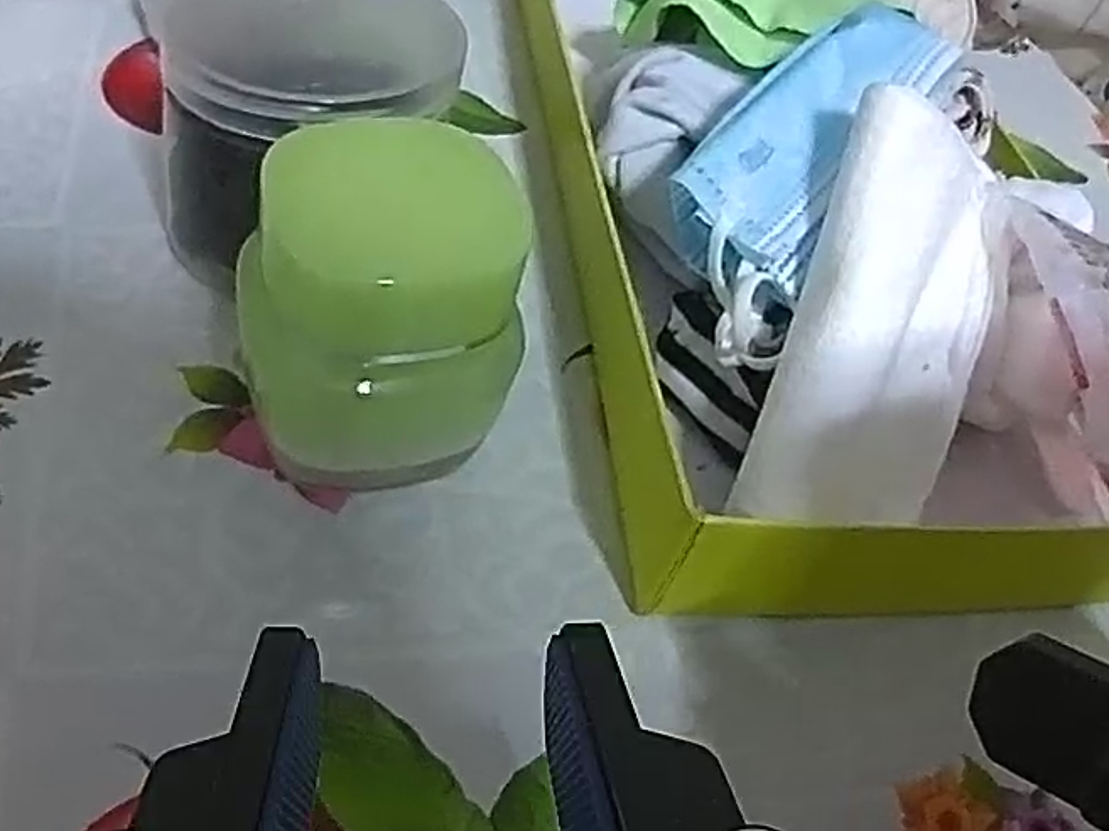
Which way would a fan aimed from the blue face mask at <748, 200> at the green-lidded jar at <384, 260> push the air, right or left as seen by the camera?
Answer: left
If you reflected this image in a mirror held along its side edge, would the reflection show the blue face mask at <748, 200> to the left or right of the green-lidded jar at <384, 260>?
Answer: left
